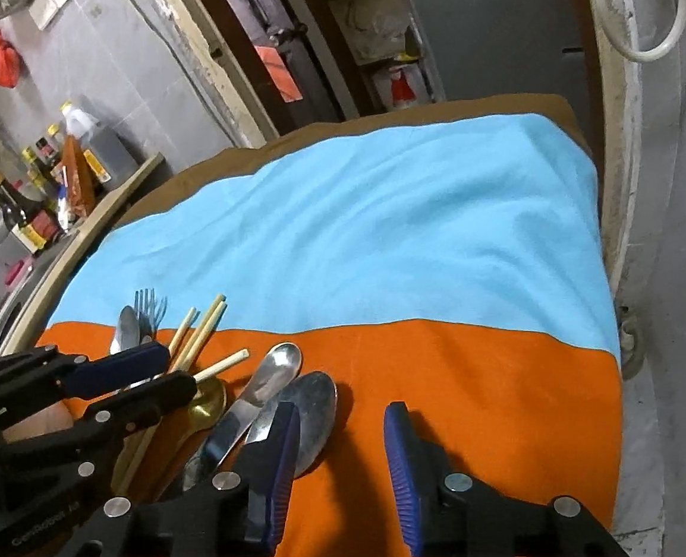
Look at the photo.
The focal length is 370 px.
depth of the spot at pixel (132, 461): 0.152m
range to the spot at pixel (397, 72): 1.364m
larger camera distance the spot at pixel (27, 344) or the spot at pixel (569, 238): the spot at pixel (27, 344)
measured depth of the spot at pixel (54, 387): 0.134m
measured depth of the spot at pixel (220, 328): 0.199m
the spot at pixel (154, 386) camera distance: 0.143m
